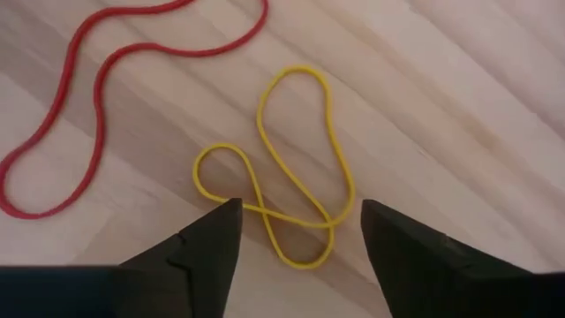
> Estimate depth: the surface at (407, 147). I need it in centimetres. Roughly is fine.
The depth is 13cm.
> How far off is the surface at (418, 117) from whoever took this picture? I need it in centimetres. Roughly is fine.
The surface at (418, 117) sits about 13cm away.
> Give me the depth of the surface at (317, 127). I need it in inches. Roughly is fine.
Looks like 5in.
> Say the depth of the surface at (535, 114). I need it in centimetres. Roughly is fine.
14cm from the camera.
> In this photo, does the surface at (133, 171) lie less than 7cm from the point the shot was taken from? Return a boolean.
false
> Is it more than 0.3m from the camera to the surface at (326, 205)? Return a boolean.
false
